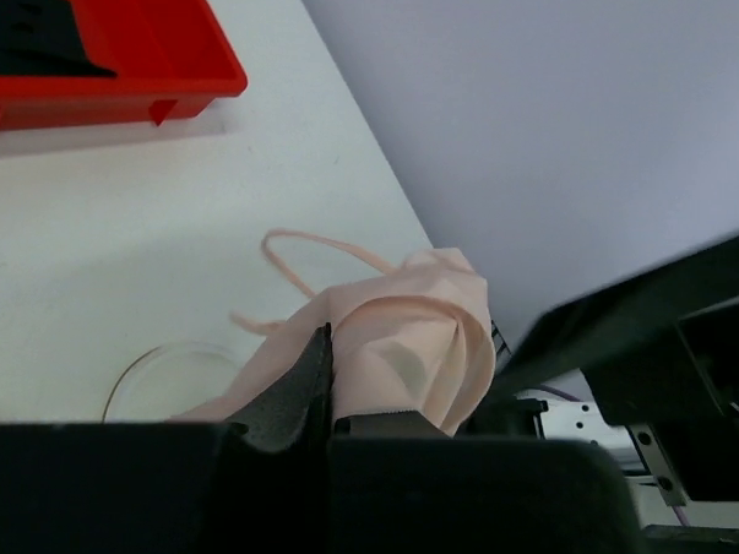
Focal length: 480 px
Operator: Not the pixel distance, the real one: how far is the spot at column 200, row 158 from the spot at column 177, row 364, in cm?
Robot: 21.9 cm
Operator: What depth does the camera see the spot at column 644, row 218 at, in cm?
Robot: 65.6 cm
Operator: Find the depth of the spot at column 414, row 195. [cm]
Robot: 82.2 cm
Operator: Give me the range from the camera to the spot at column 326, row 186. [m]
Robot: 0.634 m
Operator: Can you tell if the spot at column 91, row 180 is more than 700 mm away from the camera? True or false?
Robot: False
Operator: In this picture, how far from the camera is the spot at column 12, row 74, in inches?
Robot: 13.9 in
